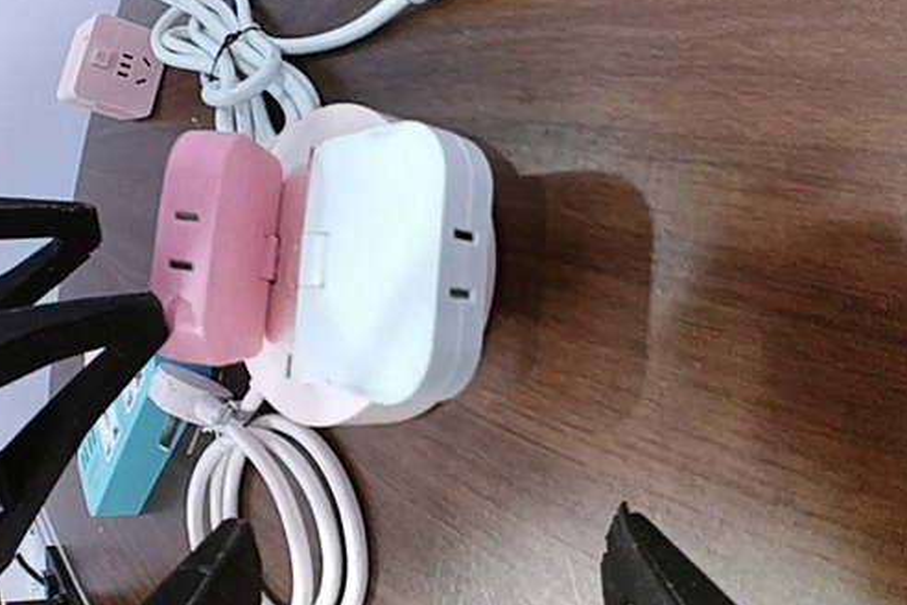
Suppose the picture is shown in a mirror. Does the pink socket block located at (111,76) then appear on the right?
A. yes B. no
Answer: A
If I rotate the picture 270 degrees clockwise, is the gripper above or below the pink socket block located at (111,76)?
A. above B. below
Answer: A
